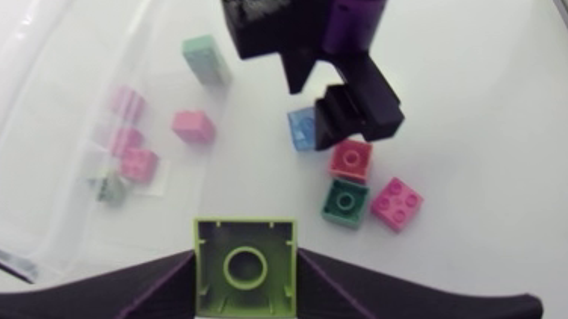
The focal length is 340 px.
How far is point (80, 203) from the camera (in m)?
0.149
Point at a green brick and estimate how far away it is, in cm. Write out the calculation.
Location: (243, 247)
Opposite edges: (246, 221), (246, 318)
Size in the image = 318 - 221 = 97 px
Real size: about 3.2 cm
Depth = focal length * real size / size in the image = 340 * 3.2 / 97 = 11.2 cm
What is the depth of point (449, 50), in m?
0.302
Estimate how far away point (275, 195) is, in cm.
30.3
